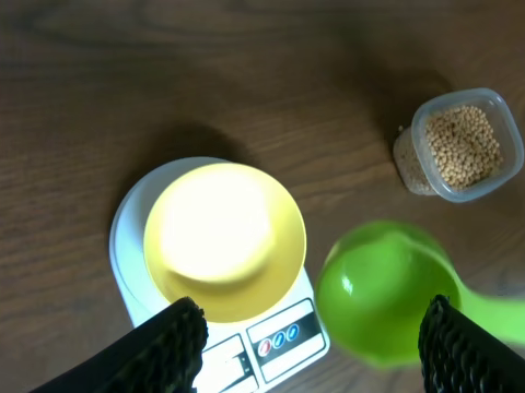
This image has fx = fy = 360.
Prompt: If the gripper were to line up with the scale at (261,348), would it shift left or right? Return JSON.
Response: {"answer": "left"}

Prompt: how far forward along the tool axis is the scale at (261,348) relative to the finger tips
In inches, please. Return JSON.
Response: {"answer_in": 6.2}

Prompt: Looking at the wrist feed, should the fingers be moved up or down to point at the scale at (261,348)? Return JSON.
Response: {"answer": "down"}

